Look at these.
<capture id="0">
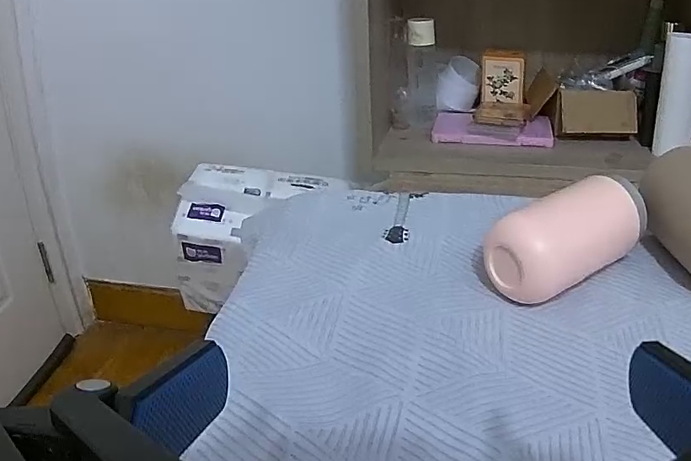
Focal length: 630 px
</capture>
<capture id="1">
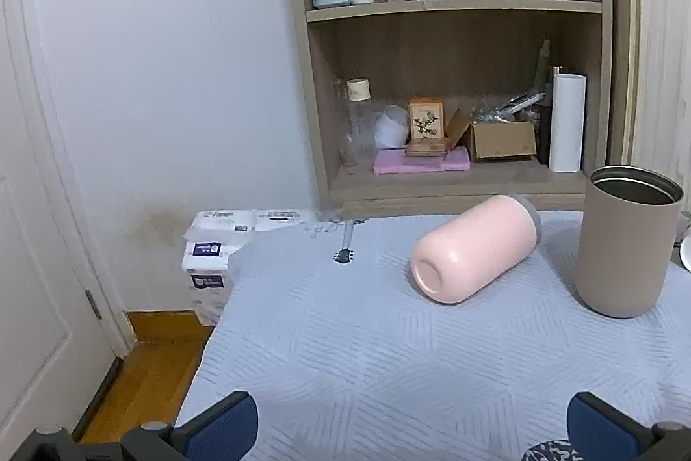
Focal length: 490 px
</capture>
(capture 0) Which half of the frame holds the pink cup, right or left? right
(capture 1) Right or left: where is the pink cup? right
